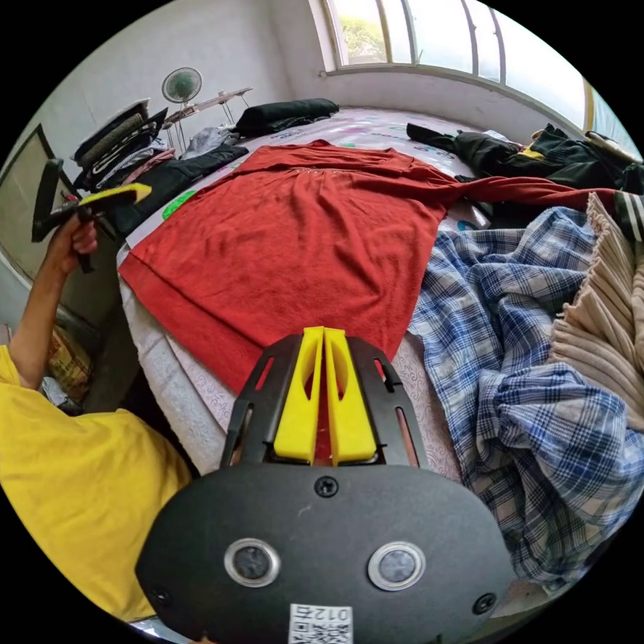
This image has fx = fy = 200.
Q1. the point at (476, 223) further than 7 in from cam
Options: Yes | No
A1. Yes

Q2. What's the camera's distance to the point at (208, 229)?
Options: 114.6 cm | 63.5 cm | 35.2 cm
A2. 35.2 cm

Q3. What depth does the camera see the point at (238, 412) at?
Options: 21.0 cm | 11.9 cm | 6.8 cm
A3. 6.8 cm

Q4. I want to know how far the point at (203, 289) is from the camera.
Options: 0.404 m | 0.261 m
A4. 0.261 m

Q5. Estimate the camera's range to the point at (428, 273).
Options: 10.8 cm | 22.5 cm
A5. 22.5 cm

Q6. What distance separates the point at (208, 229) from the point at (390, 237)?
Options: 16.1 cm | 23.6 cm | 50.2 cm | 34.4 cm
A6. 34.4 cm

